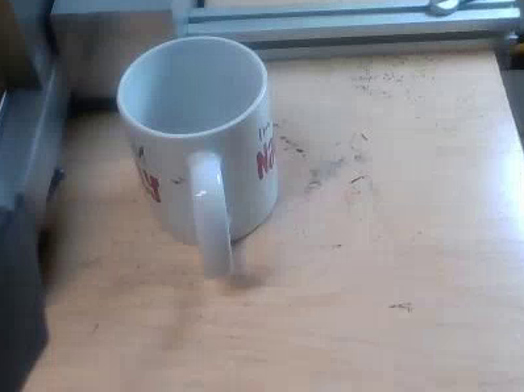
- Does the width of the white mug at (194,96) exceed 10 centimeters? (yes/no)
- no
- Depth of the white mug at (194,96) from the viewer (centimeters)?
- The distance between the lens and the white mug at (194,96) is 48.0 centimeters.
